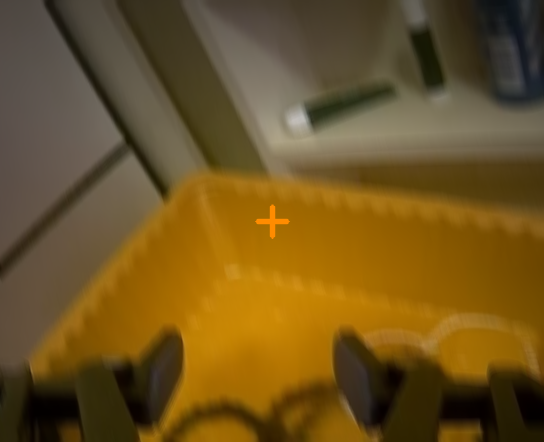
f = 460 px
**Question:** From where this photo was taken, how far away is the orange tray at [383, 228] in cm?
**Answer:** Somewhere near 26.1 centimetres.

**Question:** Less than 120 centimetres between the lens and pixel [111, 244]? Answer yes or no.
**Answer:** Yes.

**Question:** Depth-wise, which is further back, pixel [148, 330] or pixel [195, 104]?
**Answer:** The more distant is pixel [195, 104].

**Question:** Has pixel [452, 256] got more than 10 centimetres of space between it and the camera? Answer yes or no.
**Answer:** Yes.

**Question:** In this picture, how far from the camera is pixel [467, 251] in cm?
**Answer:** Roughly 23.8 centimetres.

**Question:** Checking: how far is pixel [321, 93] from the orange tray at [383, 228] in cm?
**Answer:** Straight line: 16.0 centimetres.

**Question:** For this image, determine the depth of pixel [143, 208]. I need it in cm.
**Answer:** Around 50.5 centimetres.

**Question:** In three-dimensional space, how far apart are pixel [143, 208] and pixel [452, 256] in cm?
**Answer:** Estimated: 35.8 centimetres.

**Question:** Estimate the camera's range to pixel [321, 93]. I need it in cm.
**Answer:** 37.5 centimetres from the camera.

